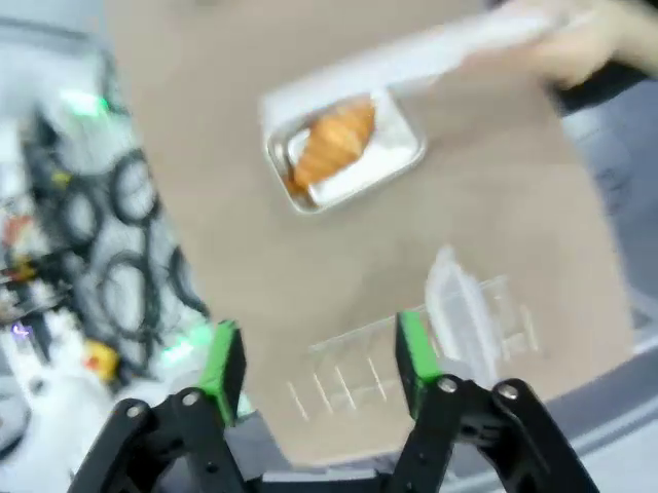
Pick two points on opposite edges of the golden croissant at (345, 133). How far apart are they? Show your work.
Physical size ≈ 12.5 cm
Edges: (296, 165), (374, 116)
Size in pixels = √((374 − 296)² + (165 − 116)²) = 92 px
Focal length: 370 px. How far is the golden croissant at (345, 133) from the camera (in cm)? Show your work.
Depth = focal length × physical size / size in pixels = 370 × 12.5 / 92 = 50.3 cm
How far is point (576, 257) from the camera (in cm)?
42.4
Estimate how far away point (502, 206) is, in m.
0.445
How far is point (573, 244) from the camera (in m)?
0.424
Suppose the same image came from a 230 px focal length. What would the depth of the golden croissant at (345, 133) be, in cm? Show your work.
Depth = focal length × physical size / size in pixels = 230 × 12.5 / 92 = 31.2 cm
